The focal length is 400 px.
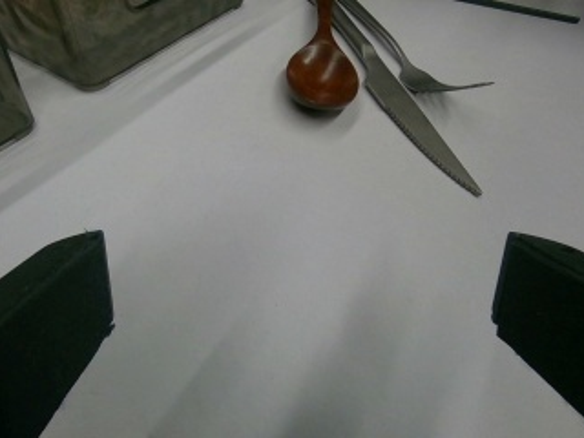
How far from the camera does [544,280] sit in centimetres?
7.5

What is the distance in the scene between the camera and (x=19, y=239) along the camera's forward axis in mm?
149

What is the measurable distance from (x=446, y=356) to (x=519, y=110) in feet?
0.594

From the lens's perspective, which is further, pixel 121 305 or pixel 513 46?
pixel 513 46

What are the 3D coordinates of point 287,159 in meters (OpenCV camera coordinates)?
(-0.003, -0.030, 0.198)

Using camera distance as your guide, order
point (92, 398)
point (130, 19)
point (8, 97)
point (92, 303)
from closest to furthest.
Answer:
1. point (92, 303)
2. point (92, 398)
3. point (8, 97)
4. point (130, 19)

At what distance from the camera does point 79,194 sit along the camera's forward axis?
167mm

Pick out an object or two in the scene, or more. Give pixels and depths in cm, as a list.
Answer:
- knife (413, 125): 22.5 cm
- wooden spoon (322, 77): 21.5 cm
- fork (422, 81): 25.1 cm

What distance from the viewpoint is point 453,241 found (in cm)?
18.2

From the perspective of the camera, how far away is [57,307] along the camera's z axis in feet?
0.210

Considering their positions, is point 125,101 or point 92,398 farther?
point 125,101

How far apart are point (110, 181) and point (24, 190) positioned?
35 mm

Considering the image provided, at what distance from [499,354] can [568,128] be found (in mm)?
171

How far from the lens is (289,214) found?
17.7 cm

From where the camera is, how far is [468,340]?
153 mm

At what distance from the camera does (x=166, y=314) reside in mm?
141

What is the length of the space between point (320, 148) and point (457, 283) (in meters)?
0.091

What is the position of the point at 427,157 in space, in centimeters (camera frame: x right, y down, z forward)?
(7.2, -3.2, 21.4)
